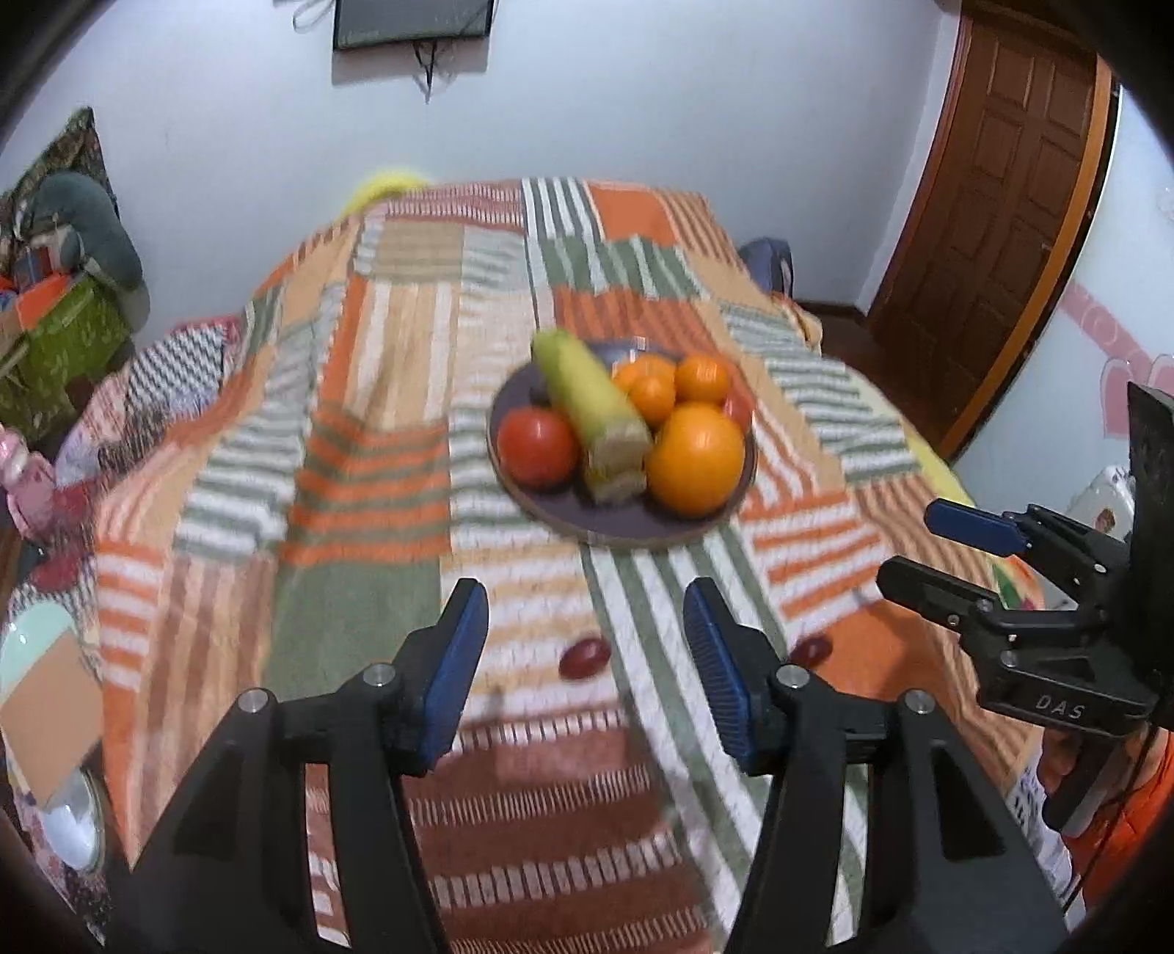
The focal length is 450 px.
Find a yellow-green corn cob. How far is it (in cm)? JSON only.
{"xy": [591, 400], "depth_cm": 25.3}
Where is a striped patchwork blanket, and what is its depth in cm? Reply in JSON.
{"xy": [366, 456], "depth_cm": 29.8}
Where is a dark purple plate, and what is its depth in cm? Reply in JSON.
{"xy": [624, 525], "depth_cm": 27.5}
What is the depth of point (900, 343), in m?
1.73
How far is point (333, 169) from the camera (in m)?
0.87
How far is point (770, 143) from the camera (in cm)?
119.2
